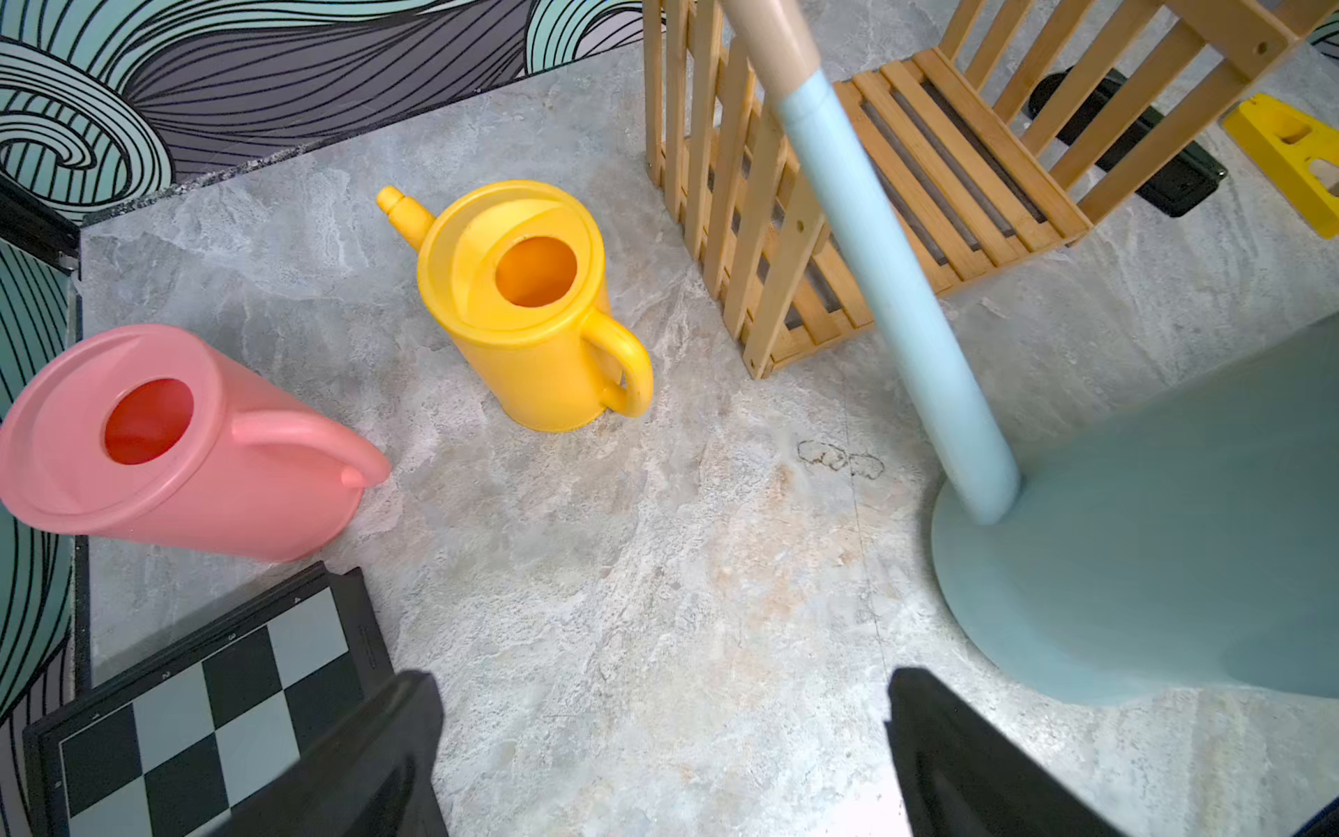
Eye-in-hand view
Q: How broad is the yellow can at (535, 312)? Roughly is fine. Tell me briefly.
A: Maybe 83 mm.
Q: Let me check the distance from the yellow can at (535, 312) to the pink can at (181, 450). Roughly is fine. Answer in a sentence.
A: That's roughly 163 mm.
